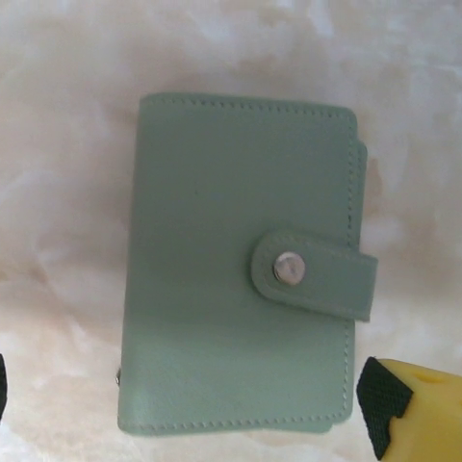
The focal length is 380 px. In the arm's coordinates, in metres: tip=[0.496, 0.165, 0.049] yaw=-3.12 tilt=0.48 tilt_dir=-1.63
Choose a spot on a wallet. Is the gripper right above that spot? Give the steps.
Wallet: pixel (251, 279)
Going straight down, the gripper lands at: (176, 350)
Error right in the image ≈ 0.023 m
Error up in the image ≈ 0.021 m
Image right, in the arm's axes = (cos(yaw), sin(yaw)) = (cos(-3.12), sin(-3.12)) = (-1.000, -0.022)
Image up, in the arm's axes = (-sin(yaw), cos(yaw)) = (0.022, -1.000)
Move = error right × image right + error up × image up = 0.023 × (-1.000, -0.022) + 0.021 × (0.022, -1.000) = (-0.023, -0.022) m
Target = tip + move = (0.496, 0.165) + (-0.023, -0.022) = (0.473, 0.143) m
Length of the move = √((-0.023)² + (-0.022)²) = 0.032 m
Lined up (within 0.02 m)? 0.032 ≥ 0.02, so no
